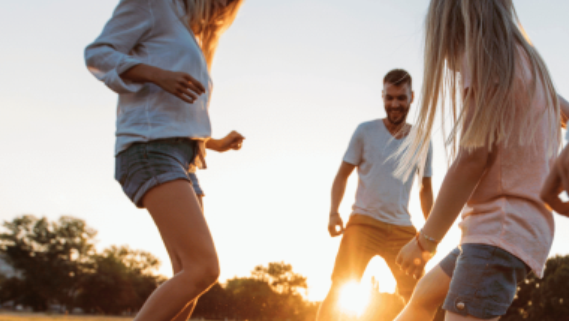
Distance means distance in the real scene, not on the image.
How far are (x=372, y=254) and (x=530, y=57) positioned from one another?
2.88 metres

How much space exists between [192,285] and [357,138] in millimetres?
2516

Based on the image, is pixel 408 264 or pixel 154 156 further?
pixel 154 156

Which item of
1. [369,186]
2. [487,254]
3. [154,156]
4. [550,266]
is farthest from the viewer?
[550,266]

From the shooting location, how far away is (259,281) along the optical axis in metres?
66.9

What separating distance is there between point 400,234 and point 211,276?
2.11 m

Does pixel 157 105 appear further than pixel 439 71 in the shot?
Yes

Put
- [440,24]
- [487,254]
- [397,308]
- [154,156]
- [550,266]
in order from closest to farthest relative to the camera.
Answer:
[487,254], [440,24], [154,156], [397,308], [550,266]

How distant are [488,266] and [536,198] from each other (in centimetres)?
36

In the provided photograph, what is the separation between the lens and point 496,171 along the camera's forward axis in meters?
2.08

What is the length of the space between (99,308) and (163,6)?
68.7m

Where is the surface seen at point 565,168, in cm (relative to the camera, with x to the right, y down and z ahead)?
(61, 1, 107)

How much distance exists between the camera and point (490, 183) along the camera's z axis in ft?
6.88

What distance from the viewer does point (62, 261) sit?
68.9 metres

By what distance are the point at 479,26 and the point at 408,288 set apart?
2.83 meters

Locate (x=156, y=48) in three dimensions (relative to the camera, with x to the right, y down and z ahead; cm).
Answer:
(-69, -62, 332)

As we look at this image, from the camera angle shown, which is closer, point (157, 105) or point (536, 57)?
point (536, 57)

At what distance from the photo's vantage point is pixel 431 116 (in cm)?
225

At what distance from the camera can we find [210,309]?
5957 cm

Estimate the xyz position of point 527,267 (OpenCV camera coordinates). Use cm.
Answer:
(99, 43, 200)

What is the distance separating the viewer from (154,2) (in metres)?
3.38

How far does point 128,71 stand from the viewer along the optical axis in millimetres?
3111

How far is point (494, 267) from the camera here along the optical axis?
6.36 feet
